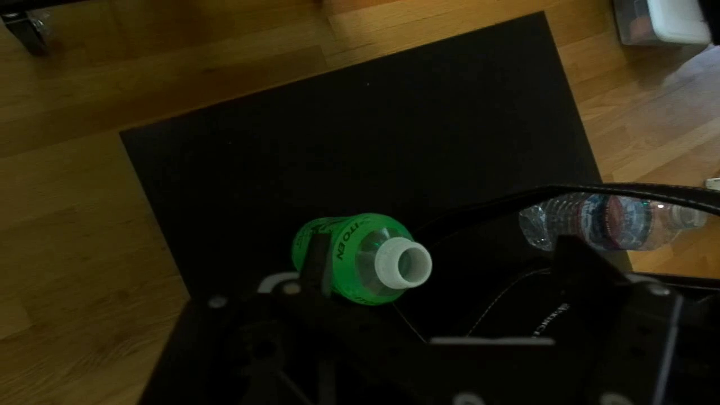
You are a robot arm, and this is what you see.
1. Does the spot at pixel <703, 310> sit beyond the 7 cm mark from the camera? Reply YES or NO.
YES.
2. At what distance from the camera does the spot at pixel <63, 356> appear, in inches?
28.3
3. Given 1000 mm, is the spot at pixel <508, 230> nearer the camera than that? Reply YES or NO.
YES.
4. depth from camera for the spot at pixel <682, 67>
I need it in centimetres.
143.4
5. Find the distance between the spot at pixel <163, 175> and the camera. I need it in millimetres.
387
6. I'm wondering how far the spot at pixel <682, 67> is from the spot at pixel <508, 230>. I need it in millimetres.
1400
